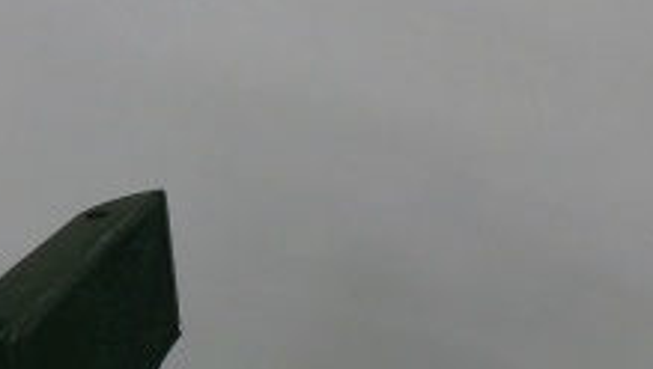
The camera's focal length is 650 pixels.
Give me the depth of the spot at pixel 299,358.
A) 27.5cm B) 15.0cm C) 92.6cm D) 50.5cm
B
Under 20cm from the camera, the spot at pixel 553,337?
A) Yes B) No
A
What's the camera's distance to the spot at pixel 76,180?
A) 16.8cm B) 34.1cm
A
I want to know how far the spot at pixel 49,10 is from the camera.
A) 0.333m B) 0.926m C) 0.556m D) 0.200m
D
